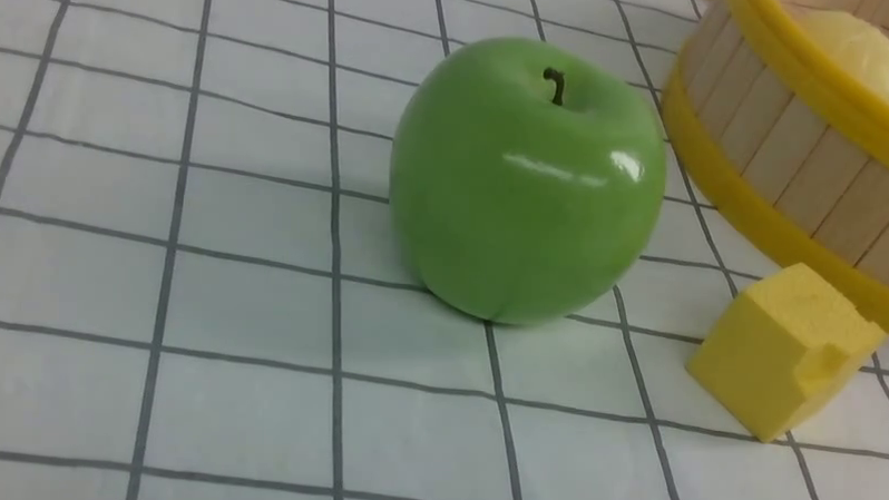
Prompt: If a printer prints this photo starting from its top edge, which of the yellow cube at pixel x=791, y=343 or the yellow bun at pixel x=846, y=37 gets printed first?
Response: the yellow bun

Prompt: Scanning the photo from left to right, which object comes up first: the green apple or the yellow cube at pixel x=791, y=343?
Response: the green apple

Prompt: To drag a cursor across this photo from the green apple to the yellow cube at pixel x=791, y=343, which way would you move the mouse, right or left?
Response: right

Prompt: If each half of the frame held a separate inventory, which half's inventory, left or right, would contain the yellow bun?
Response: right

